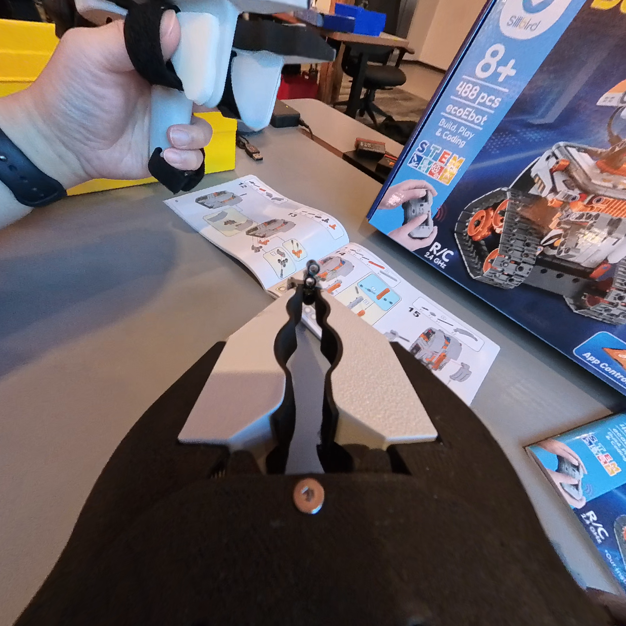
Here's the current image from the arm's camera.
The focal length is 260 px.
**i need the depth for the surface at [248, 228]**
29 centimetres

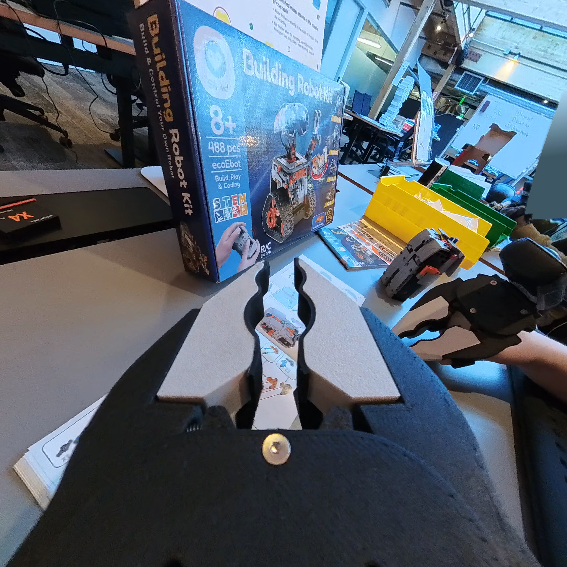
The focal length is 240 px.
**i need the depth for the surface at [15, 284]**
21 centimetres

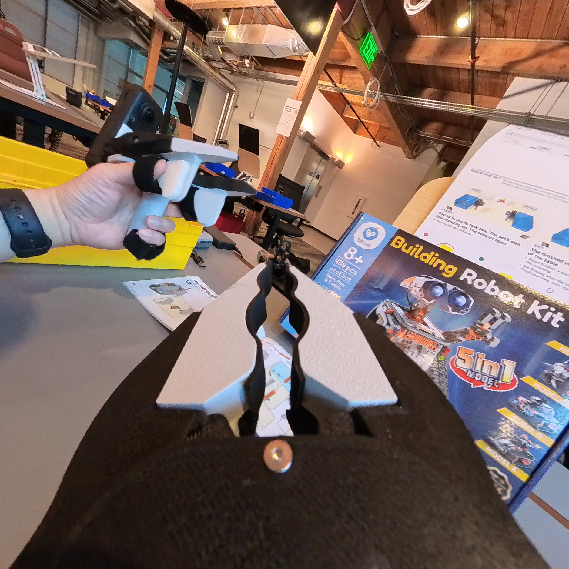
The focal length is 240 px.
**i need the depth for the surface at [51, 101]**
125 centimetres

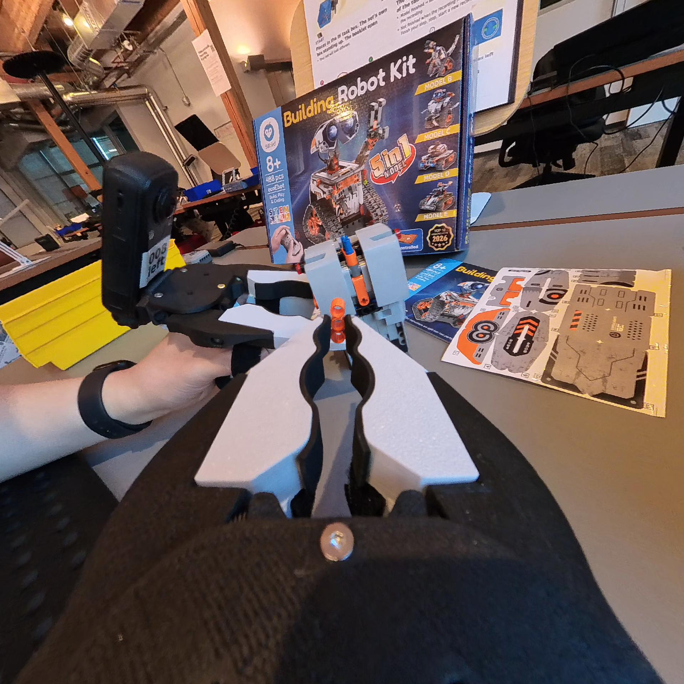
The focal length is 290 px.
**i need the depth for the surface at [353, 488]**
18 centimetres

